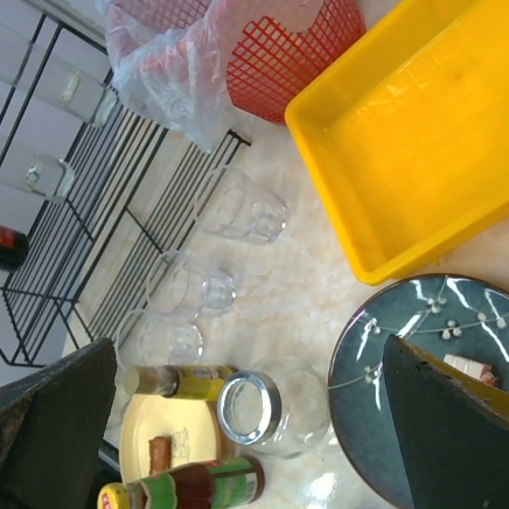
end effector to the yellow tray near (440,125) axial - 35 cm
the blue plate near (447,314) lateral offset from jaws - Right 17 cm
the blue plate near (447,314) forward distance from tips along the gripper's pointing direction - 17 cm
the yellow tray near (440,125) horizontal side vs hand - Right
